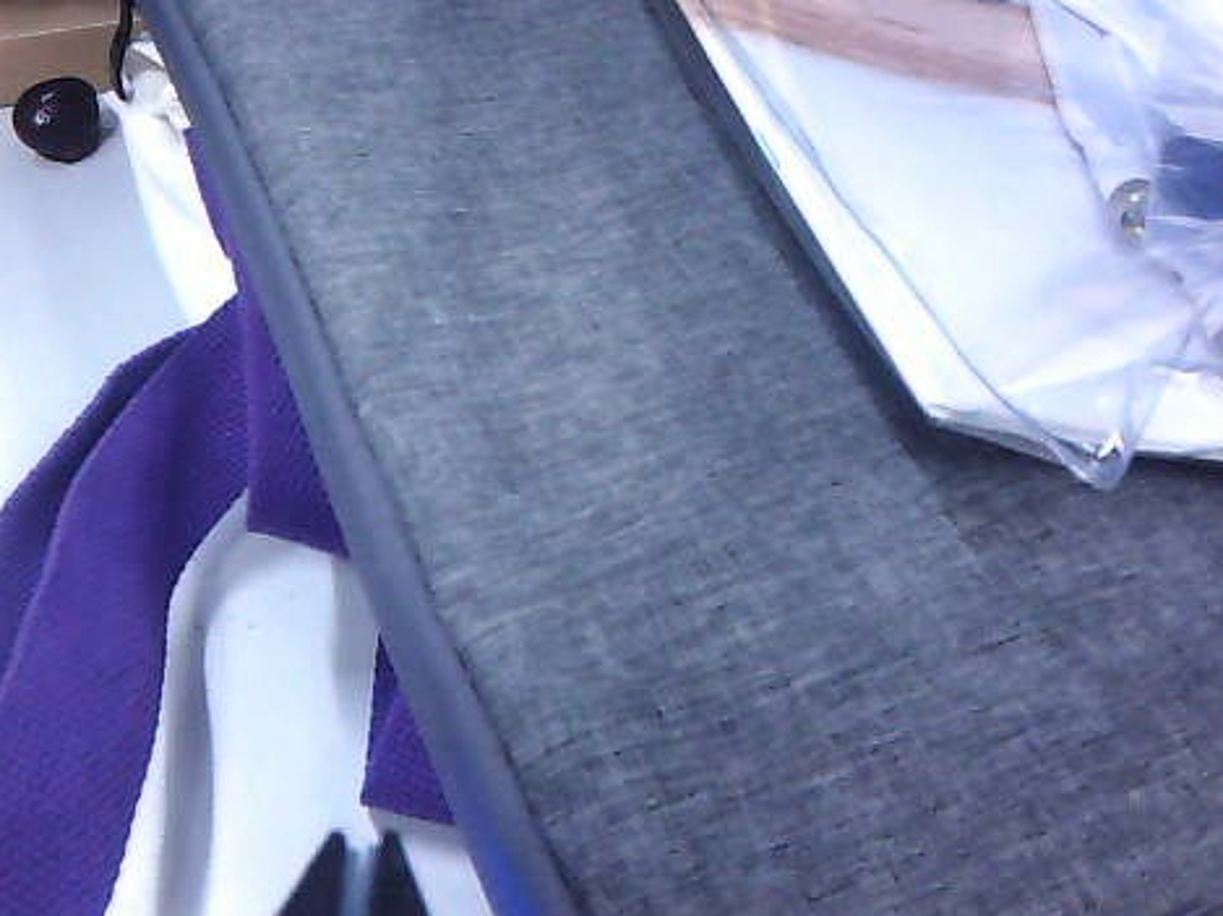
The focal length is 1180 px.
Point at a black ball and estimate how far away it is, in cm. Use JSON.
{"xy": [58, 118], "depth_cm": 41.2}
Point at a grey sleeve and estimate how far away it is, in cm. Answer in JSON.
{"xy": [668, 421], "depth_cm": 18.2}
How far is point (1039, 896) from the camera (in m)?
0.128
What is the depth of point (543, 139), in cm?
23.9
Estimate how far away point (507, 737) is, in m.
0.144
